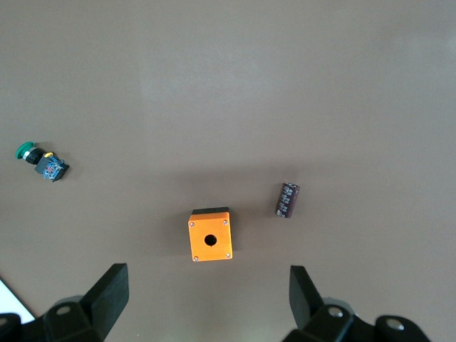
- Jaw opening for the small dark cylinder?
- 0.03 metres
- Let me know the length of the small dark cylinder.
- 0.07 metres
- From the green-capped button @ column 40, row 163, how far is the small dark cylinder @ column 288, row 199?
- 0.45 metres
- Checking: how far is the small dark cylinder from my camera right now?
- 0.51 metres
